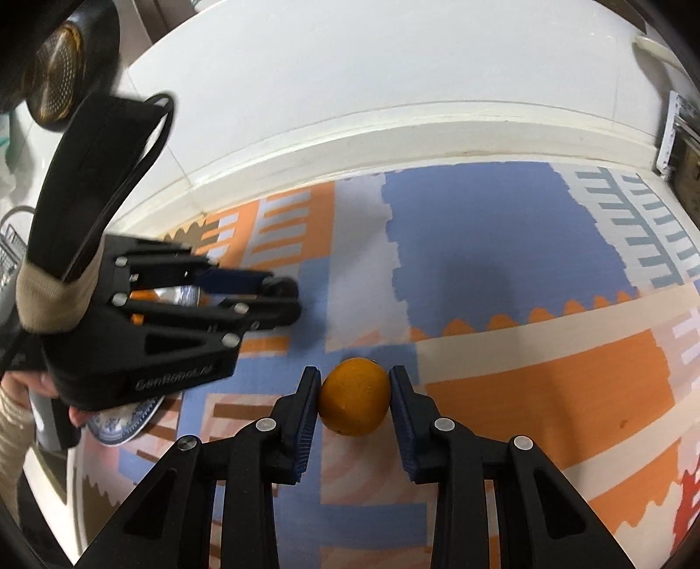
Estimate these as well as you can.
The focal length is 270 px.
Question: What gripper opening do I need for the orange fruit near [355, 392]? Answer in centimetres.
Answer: I'd put it at 2.9 cm.

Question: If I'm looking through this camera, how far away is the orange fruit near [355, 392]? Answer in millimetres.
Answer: It's roughly 103 mm from the lens.

